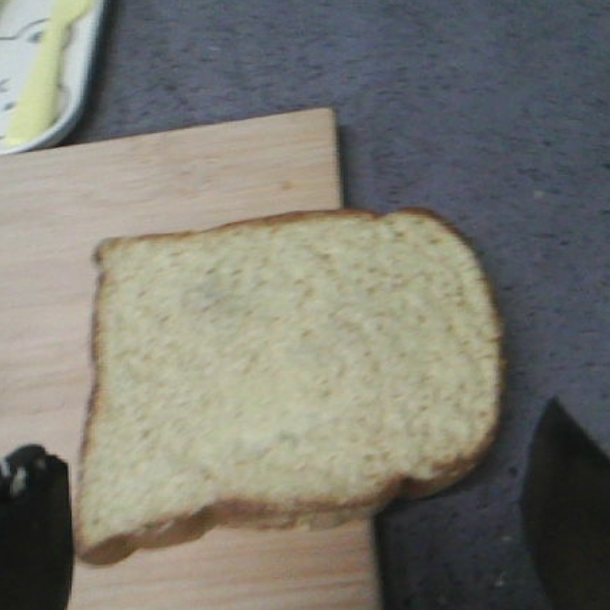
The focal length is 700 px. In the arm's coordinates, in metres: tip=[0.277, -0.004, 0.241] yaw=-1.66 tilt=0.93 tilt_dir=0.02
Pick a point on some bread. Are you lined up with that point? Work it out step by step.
Bread: at (299, 364)
Where the gripper would land if lowered vertically: (356, 606)
Offset right in the picture: about -0.011 m
Offset up in the picture: about 0.072 m
Picture right, in the arm's axes = (cos(yaw), sin(yaw)) = (cos(-1.66), sin(-1.66)) = (-0.089, -0.996)
Picture up, in the arm's axes = (-sin(yaw), cos(yaw)) = (0.996, -0.089)
Move = offset right * picture right + offset up * picture up = -0.011 * (-0.089, -0.996) + 0.072 * (0.996, -0.089) = (0.073, 0.005) m
Goal = tip + move = (0.277, -0.004) + (0.073, 0.005) = (0.350, 0.001) m
Length of the move = sqrt(0.073^2 + 0.005^2) = 0.073 m
Lined up (within 0.02 m)? 0.073 >= 0.02, so no
